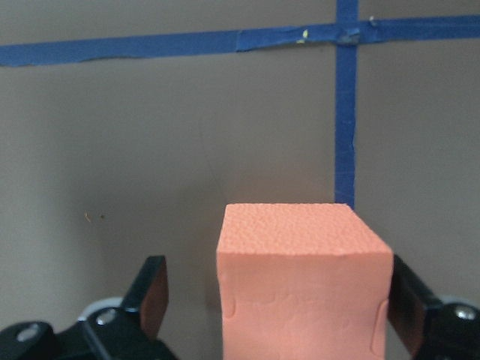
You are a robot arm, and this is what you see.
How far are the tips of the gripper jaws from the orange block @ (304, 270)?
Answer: 4.3 centimetres
